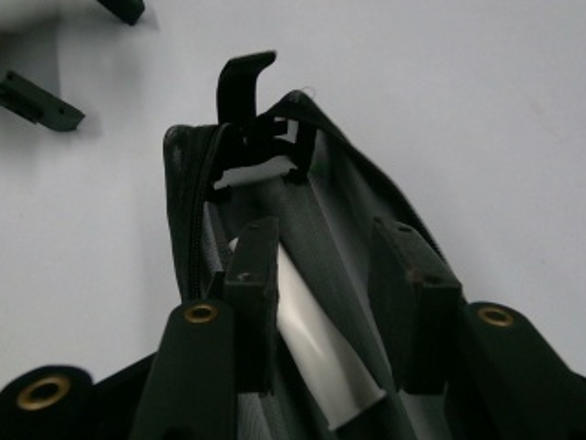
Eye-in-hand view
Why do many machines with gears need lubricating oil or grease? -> It reduces friction and wear between the moving parts.
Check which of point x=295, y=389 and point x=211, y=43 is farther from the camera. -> point x=211, y=43
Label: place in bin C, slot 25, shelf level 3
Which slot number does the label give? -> Slot 25
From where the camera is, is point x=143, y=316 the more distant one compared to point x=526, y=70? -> nope
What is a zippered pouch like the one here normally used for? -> Holding and carrying small items
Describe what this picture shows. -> A dark gripper reaches into an open, dark zippered pouch holding a smooth white object, all on a pale surface.
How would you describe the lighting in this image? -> Dim and fairly flat
